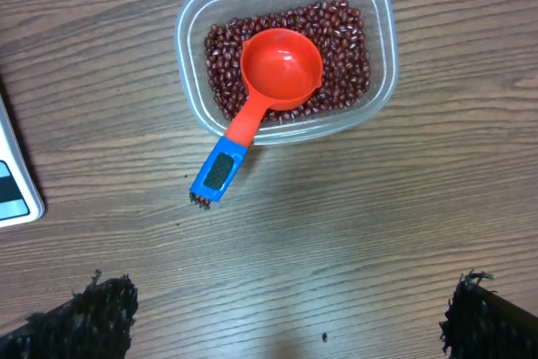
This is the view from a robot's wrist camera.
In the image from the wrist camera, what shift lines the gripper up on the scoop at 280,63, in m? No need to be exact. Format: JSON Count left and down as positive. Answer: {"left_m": 0.01, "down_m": -0.05}
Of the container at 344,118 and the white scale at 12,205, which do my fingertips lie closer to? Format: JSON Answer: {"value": "container"}
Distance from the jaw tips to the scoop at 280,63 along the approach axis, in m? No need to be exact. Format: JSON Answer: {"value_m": 0.22}
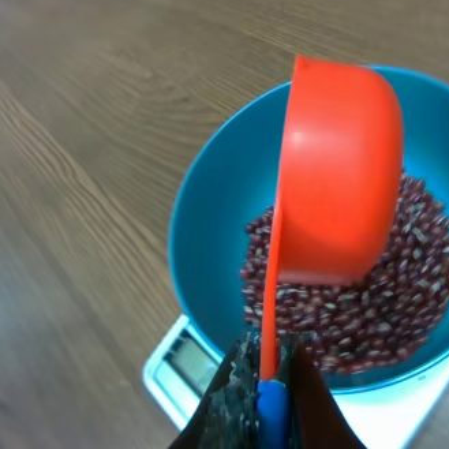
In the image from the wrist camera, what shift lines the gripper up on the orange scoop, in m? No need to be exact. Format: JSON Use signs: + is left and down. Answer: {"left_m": -0.01, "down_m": -0.04}
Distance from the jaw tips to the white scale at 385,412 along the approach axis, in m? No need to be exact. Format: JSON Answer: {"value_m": 0.09}
